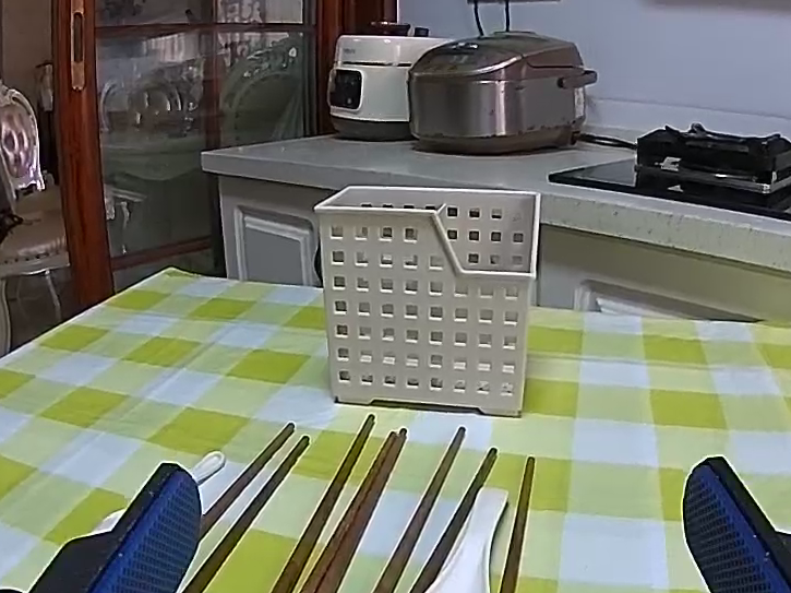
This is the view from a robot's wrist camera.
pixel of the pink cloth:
No pink cloth in this image
